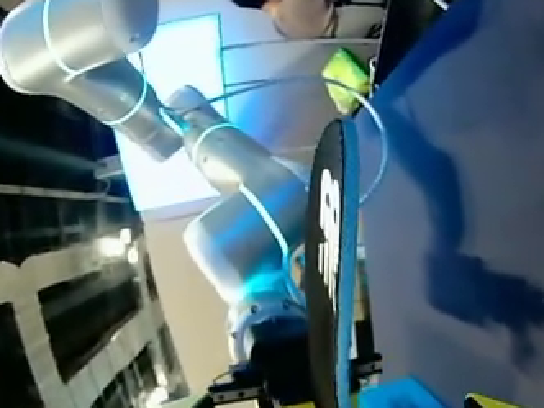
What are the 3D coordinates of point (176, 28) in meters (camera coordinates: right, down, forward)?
(-0.513, -0.890, 1.549)

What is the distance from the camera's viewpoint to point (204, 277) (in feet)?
7.70

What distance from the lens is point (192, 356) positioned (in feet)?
7.89

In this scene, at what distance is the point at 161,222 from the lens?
7.458 ft

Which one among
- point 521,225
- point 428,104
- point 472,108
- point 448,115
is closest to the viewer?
point 521,225

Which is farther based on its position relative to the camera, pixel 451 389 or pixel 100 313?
pixel 100 313

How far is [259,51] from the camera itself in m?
1.84

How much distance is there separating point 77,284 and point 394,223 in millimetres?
5350

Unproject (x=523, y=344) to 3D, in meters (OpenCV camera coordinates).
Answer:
(0.281, 0.151, 0.291)

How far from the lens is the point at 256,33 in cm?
178.9

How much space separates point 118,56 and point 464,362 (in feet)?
2.02

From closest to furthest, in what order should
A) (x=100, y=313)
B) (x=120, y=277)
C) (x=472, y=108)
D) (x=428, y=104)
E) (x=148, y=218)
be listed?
(x=472, y=108) < (x=428, y=104) < (x=148, y=218) < (x=100, y=313) < (x=120, y=277)

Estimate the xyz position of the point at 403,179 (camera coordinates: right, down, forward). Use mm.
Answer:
(252, -53, 638)

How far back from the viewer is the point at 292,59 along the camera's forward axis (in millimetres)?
1956

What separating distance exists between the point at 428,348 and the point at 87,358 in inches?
216.37

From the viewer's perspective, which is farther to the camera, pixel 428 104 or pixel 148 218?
pixel 148 218

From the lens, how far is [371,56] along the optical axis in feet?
5.84

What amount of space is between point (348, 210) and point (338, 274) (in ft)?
0.08

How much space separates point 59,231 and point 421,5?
5.26m

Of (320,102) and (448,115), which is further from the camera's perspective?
(320,102)

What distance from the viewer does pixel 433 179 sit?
0.51 meters

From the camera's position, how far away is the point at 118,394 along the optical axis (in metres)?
4.97

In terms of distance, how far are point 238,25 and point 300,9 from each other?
39.6 cm
